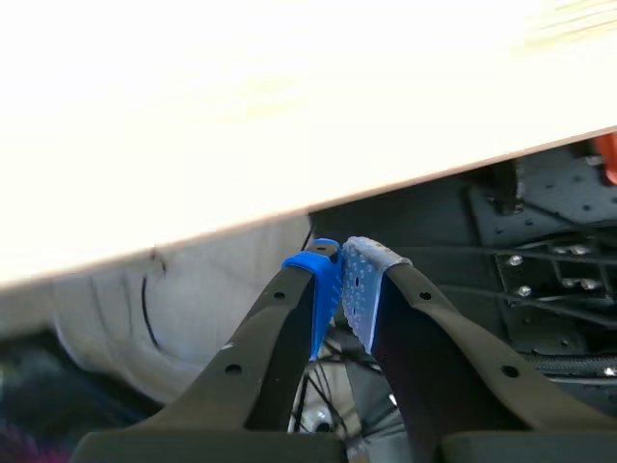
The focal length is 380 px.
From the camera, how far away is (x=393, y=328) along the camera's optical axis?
9.7 centimetres

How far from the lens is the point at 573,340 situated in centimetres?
36.6

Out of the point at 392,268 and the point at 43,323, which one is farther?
the point at 43,323

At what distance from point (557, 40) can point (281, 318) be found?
0.161m

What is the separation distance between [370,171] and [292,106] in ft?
0.130

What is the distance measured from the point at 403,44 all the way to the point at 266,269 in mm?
776

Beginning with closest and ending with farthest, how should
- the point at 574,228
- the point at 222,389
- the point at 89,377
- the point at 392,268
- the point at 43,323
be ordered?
the point at 222,389 < the point at 392,268 < the point at 574,228 < the point at 89,377 < the point at 43,323

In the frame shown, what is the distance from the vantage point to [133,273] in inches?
35.23

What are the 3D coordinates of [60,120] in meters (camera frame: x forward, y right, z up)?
(0.146, -0.098, 0.047)

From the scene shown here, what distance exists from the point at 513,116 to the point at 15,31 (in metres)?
0.200

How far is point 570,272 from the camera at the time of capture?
34.8cm

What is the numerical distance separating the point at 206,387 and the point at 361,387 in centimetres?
34.4

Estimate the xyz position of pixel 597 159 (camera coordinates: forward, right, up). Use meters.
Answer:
(0.371, 0.283, 0.079)

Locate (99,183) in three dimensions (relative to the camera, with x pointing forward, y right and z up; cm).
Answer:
(14.5, -8.1, 2.1)

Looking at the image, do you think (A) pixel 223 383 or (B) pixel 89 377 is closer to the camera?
(A) pixel 223 383

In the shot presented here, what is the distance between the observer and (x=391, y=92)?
0.149 meters

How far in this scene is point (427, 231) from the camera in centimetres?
37.8

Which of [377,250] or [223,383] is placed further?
[377,250]

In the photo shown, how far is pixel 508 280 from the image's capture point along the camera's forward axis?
0.367 m

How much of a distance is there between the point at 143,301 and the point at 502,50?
908mm

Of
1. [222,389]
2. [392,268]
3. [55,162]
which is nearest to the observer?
[222,389]

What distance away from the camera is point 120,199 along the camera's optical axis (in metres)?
0.144

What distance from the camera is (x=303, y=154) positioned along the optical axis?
14.7 cm
